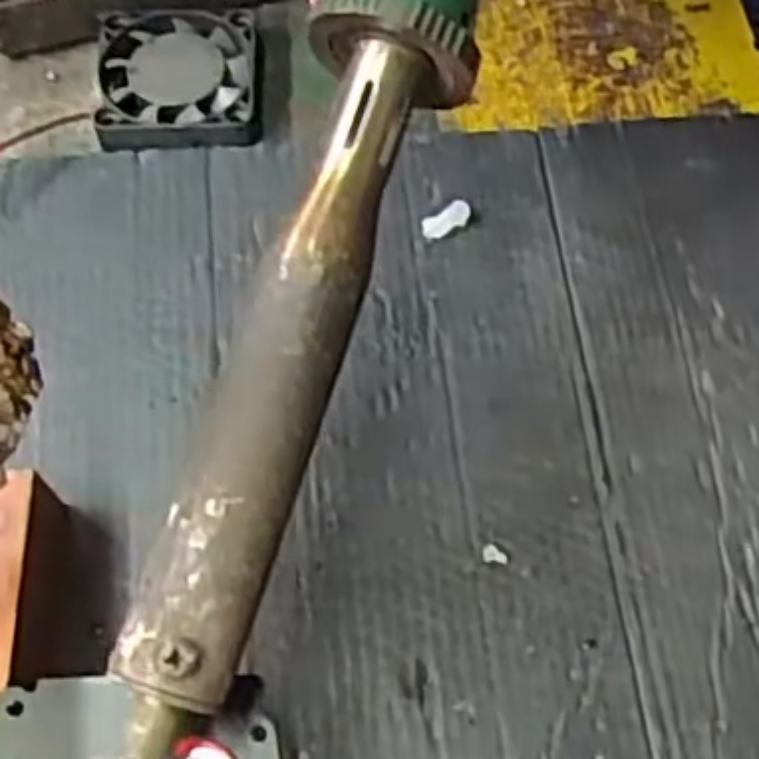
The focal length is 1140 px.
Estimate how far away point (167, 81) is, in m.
0.291
